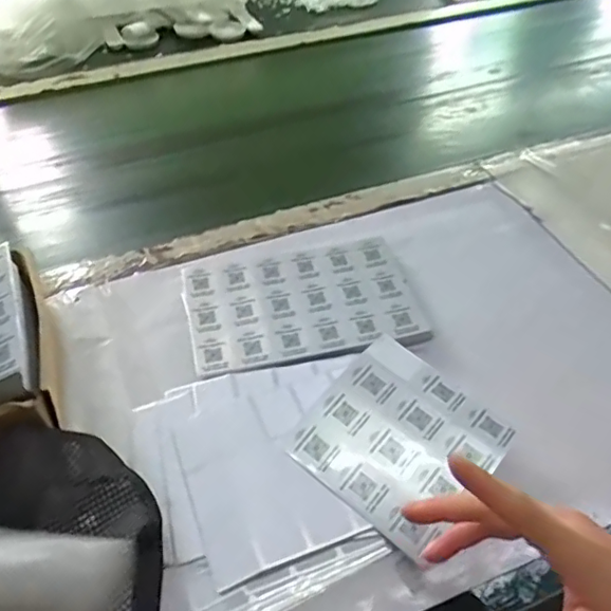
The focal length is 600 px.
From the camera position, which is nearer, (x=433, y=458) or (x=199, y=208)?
(x=433, y=458)

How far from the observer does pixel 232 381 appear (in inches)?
19.08

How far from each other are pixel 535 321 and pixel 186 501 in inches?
15.39

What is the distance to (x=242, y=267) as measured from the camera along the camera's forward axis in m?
0.58

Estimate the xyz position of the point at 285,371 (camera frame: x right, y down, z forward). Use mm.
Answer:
(-16, 55, 497)

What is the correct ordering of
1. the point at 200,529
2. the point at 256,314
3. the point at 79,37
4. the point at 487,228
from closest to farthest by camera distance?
the point at 200,529 < the point at 256,314 < the point at 487,228 < the point at 79,37

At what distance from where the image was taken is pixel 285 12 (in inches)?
40.96

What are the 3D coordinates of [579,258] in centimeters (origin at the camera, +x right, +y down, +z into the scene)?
(28.0, -4.8, 61.2)

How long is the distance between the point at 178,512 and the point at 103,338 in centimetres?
18.7

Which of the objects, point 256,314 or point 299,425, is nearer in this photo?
point 299,425

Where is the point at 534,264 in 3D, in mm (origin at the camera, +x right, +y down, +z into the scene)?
(239, -42, 625)

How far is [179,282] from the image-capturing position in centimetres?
56.8

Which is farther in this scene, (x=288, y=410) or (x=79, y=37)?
(x=79, y=37)

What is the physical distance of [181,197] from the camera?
38.44 inches

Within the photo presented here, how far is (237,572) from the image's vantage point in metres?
0.40

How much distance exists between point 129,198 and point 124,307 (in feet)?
1.52

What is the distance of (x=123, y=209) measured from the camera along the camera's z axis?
0.98 m

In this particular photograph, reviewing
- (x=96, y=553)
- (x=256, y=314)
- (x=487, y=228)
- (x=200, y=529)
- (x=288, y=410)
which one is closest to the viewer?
(x=96, y=553)

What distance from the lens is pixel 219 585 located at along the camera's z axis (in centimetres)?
39.3

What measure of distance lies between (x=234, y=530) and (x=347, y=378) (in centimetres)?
13.9

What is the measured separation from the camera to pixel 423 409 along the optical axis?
0.46 meters

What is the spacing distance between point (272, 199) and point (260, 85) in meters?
0.18

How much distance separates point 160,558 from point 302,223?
0.36m
